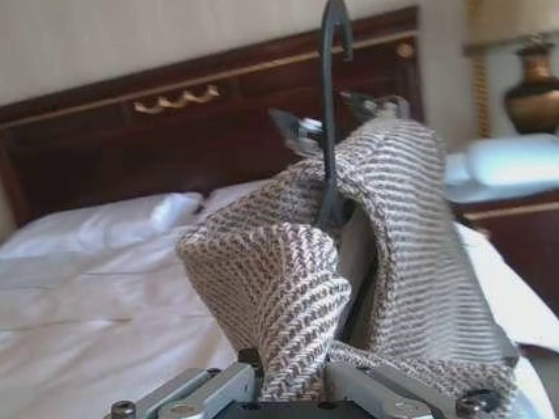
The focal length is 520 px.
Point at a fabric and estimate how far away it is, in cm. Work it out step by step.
Pixel: (119, 224)
Endpoints: (2, 245), (195, 210)
Size in pixels = sqrt((195 - 2)**2 + (245 - 210)**2) = 196 px
Real size ~ 79.3 cm
Depth = focal length * real size / size in pixels = 520 * 79.3 / 196 = 210.4 cm
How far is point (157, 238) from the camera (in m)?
1.57
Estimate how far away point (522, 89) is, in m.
1.64
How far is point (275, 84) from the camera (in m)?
2.00
